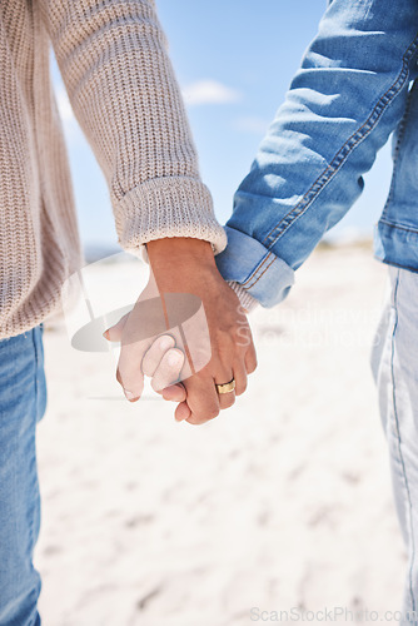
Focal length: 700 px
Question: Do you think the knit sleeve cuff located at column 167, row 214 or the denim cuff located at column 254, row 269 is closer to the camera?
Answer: The knit sleeve cuff.

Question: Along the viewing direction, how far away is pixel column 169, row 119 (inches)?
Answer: 28.4 in.

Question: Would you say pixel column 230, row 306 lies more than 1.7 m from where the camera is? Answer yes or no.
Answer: No.

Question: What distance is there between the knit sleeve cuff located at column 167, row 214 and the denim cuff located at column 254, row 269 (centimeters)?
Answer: 15.6 cm.

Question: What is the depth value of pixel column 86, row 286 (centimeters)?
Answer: 76.0 cm.

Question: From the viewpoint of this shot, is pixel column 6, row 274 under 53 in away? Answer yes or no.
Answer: Yes.

